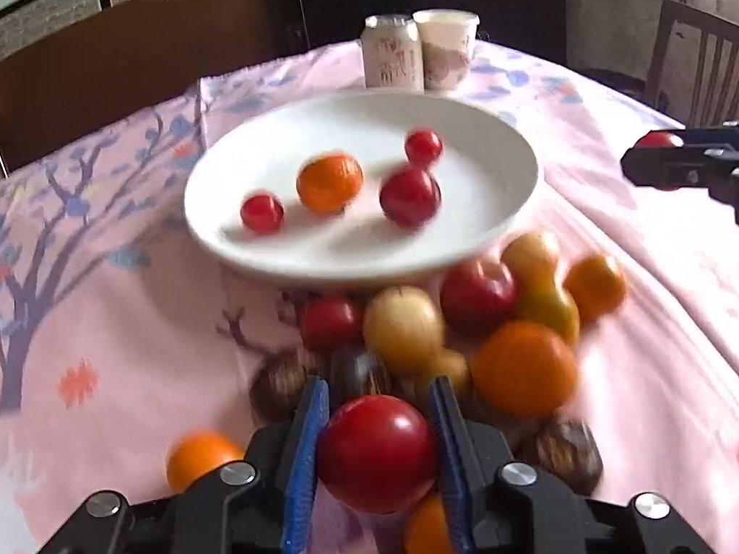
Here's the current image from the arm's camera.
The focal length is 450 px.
If the white plate seen at (x=488, y=172) were nudged away from the picture's centre line, which way would it travel, left or right?
Answer:
right
Is there more horizontal room between the white plate seen at (x=488, y=172) and the right edge of the photo than between it and the left edge?
Answer:
no
In a Cartesian frame with y pointing up over the image, would subtracting the y of the red tomato seen at (x=376, y=449) from the y of the small orange tangerine seen at (x=331, y=178) give a negative or positive number?
Answer:
positive
